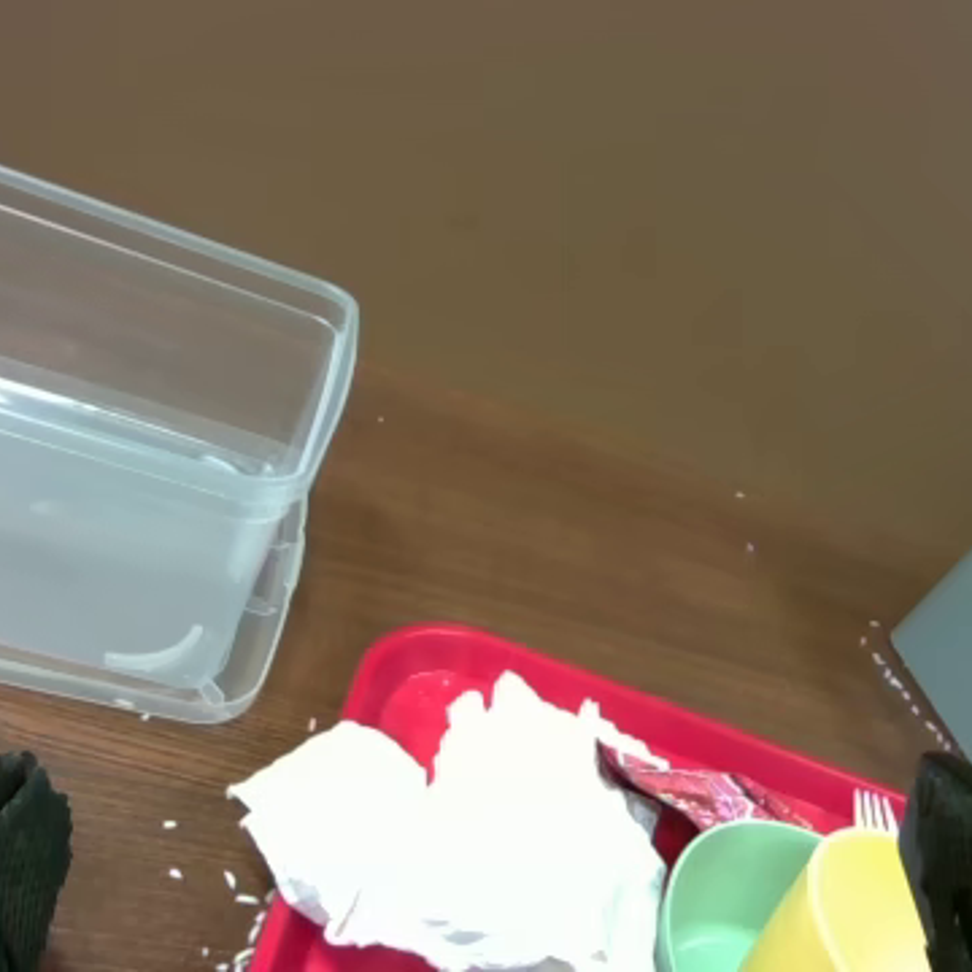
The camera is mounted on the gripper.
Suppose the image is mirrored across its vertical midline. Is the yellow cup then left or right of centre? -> Left.
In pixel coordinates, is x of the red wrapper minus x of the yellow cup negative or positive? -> Negative.
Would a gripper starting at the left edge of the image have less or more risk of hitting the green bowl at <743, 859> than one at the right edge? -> Less.
